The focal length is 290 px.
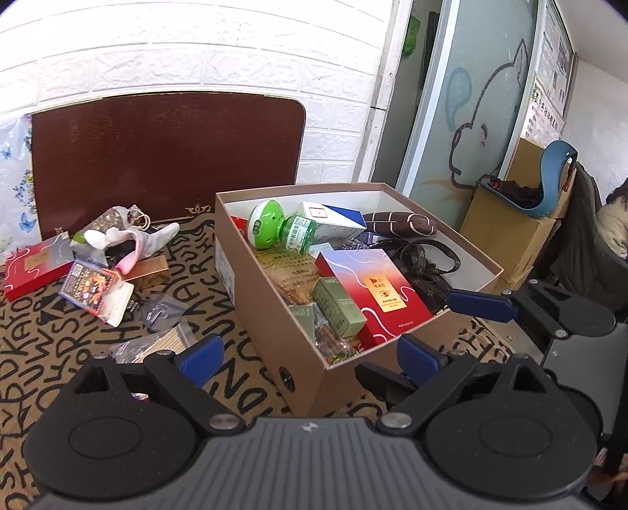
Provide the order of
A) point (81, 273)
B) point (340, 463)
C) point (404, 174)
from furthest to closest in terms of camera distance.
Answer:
point (404, 174), point (81, 273), point (340, 463)

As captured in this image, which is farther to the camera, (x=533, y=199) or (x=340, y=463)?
(x=533, y=199)

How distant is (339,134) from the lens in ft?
2.062

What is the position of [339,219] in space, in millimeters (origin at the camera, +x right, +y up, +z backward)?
(43, 65, -407)

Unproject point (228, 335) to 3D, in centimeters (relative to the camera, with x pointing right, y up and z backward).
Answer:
(-9.4, -8.2, -32.7)

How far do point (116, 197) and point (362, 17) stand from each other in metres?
0.620

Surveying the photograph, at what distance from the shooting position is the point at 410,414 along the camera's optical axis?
60mm

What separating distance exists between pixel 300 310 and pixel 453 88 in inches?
33.17

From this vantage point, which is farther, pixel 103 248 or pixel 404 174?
pixel 404 174

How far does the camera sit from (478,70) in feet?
2.272

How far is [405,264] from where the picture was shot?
1.280 ft

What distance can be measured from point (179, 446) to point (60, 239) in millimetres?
499

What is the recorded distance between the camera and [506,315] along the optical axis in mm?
162

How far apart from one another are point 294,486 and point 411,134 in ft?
2.787

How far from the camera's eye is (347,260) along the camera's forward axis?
0.332m

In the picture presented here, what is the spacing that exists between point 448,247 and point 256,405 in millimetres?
338

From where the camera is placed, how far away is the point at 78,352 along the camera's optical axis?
252 mm

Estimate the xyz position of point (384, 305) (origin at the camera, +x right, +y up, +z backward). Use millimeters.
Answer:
(79, -41, -299)

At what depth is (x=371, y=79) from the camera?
22.59 inches

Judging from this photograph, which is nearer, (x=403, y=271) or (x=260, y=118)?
(x=403, y=271)

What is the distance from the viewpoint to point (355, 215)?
17.13 inches

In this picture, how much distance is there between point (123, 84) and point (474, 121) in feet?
3.434

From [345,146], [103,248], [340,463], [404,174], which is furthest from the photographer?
[404,174]
